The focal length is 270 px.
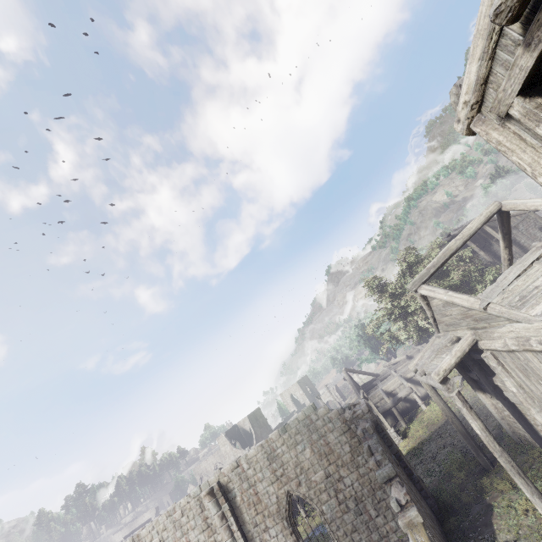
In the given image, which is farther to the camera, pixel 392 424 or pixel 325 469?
pixel 392 424

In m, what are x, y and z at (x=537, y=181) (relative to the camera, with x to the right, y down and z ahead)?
(3.95, -1.33, 4.02)

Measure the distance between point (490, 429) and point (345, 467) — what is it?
9.05 m

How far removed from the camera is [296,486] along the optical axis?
584 inches

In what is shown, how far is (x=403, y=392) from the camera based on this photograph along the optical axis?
2462cm

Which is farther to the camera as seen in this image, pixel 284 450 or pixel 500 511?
pixel 284 450

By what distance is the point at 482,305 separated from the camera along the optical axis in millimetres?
8547

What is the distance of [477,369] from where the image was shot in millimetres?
12039

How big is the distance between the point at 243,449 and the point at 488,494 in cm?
4199

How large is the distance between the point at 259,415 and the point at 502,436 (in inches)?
1499

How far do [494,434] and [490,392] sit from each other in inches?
234

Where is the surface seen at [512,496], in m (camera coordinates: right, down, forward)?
(9.86, 9.21, 11.05)

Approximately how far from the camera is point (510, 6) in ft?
8.96

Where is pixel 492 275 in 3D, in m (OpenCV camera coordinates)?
(16.77, 0.35, 20.52)

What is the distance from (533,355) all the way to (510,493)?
7.77 meters

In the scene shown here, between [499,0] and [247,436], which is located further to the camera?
[247,436]

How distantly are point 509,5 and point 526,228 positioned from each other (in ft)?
116

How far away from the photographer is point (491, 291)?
8.64 meters

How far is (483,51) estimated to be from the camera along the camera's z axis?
11.5 ft

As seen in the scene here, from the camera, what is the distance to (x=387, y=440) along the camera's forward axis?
553 inches

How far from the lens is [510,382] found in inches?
393

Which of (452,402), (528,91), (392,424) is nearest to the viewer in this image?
(528,91)

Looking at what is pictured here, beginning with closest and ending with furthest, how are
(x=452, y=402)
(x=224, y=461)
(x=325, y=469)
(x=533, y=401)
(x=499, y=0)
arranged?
(x=499, y=0) → (x=533, y=401) → (x=325, y=469) → (x=452, y=402) → (x=224, y=461)
